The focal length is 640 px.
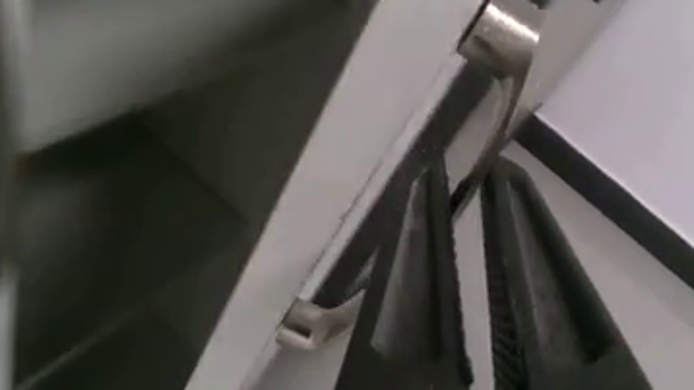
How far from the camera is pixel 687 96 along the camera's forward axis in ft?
2.916

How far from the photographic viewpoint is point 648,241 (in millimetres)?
1024

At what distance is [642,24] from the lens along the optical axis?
34.35 inches

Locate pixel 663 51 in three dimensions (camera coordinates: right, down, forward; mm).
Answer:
(463, -210, 875)

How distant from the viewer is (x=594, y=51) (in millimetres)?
925

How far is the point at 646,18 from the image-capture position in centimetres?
86.5

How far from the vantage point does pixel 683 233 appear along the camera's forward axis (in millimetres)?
995

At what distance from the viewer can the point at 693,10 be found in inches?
32.71

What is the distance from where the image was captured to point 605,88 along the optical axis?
0.945 metres

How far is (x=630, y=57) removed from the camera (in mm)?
903
